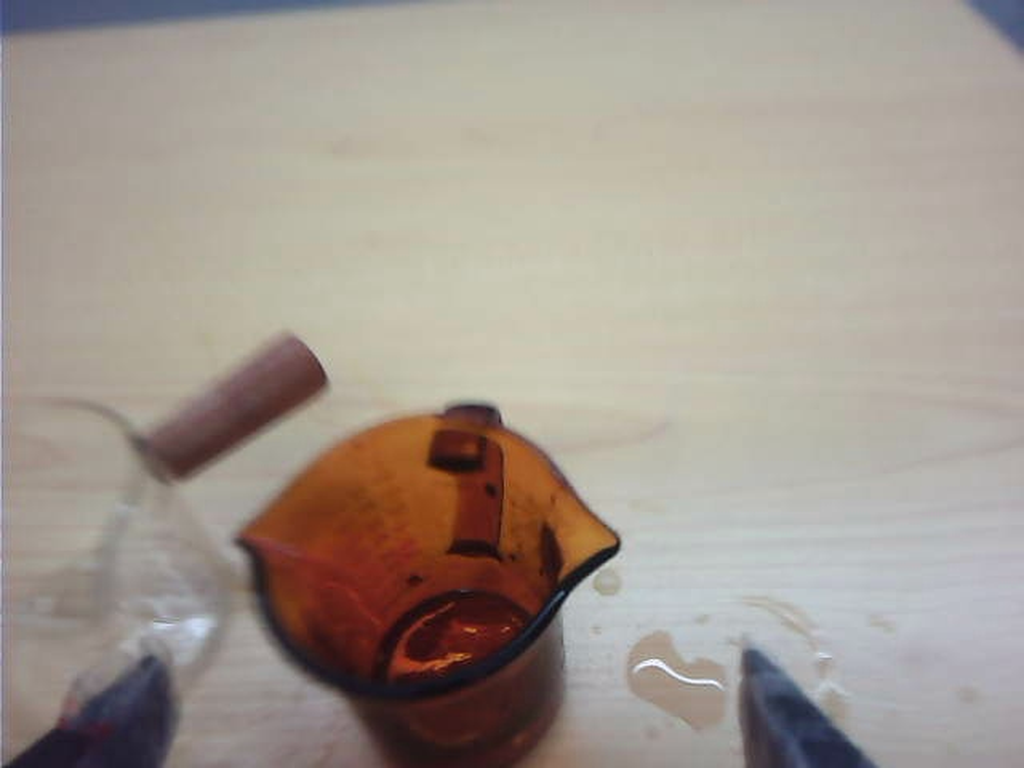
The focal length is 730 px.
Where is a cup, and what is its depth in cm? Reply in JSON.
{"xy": [428, 591], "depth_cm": 18.2}
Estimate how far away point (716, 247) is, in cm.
27.8
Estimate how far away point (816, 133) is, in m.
0.327
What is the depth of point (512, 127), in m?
0.355
